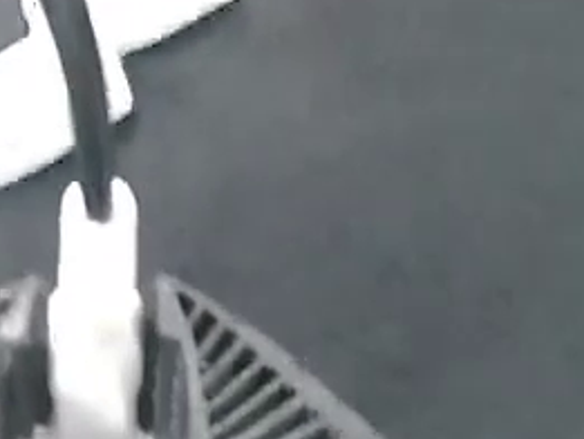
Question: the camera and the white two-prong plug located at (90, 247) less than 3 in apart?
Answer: no

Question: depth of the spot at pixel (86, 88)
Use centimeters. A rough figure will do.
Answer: roughly 10 cm

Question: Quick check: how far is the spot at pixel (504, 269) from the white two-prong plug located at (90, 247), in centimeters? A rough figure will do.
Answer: roughly 14 cm

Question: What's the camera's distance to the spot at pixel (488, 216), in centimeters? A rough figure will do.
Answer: roughly 25 cm

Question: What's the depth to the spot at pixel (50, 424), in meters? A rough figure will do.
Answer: roughly 0.13 m

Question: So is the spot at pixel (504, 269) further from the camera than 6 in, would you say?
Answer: yes

